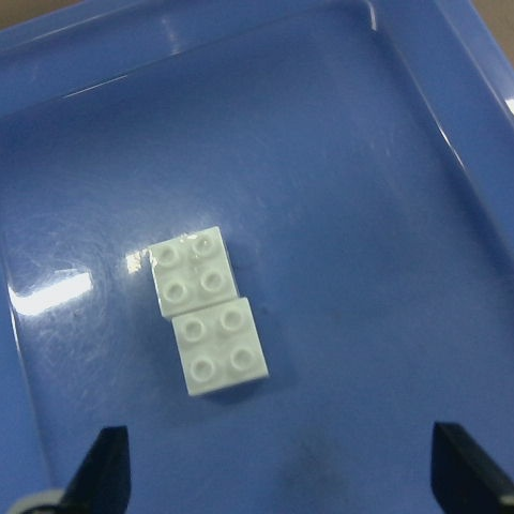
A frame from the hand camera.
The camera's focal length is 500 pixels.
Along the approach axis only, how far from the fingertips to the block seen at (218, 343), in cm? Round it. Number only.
4
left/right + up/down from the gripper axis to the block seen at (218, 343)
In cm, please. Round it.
left by 2 and up by 2
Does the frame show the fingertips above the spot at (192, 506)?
yes
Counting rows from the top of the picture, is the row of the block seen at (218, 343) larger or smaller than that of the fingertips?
smaller
